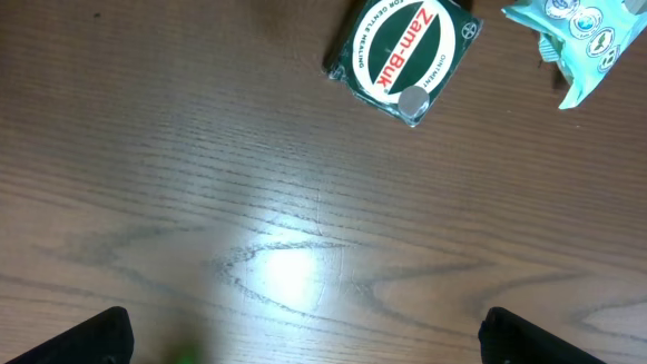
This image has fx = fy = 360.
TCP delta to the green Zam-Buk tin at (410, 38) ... 5.6 centimetres to the right, 6.6 centimetres up, 13.5 centimetres forward
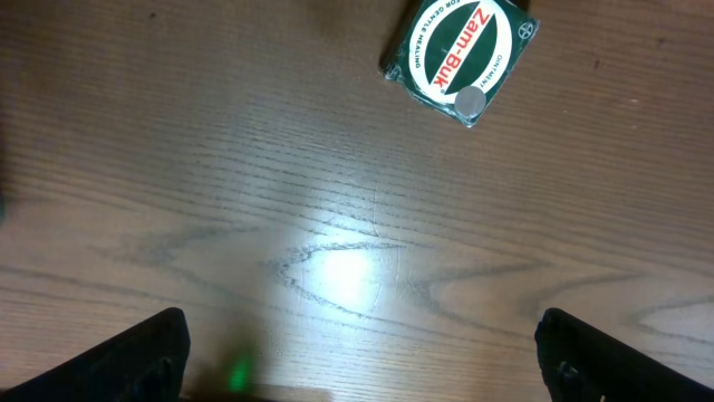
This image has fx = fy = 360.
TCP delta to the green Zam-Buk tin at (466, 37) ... 5.6 centimetres to the right, 6.6 centimetres up, 13.5 centimetres forward
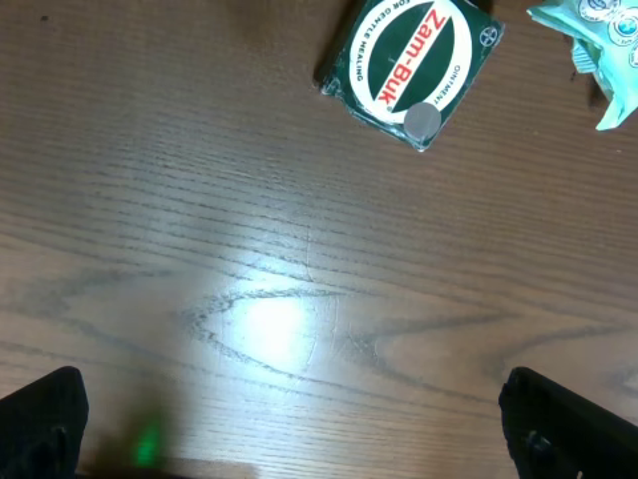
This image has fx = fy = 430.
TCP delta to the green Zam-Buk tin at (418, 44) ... 5.6 centimetres to the right, 6.6 centimetres up, 13.4 centimetres forward
